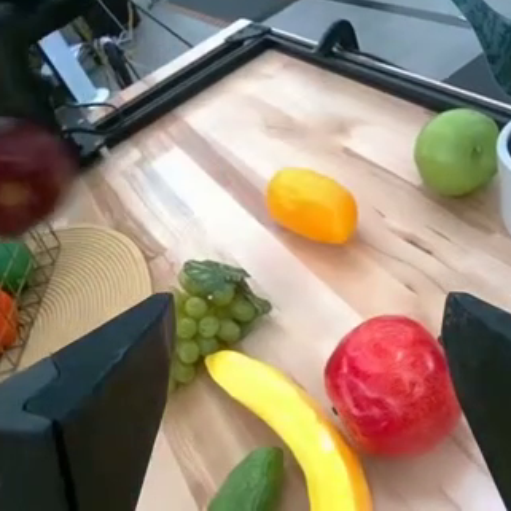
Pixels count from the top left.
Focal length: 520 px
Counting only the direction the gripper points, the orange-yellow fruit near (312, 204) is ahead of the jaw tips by 13.1in.
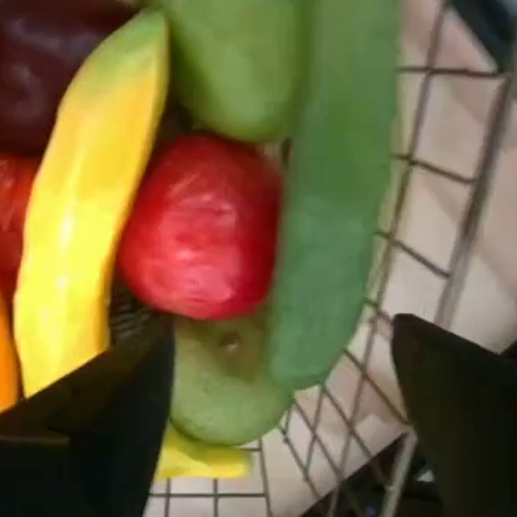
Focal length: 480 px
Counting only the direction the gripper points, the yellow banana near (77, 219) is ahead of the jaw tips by 2.1in.
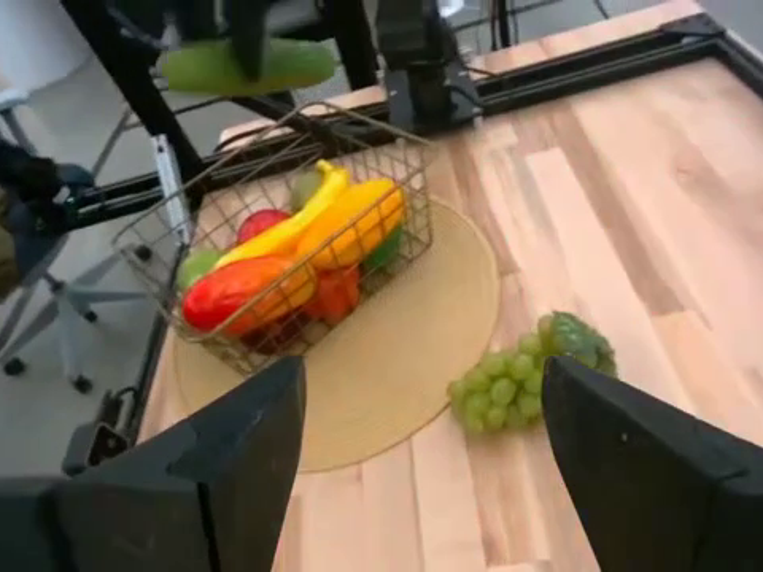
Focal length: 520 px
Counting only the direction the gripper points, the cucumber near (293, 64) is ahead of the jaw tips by 11.4in.
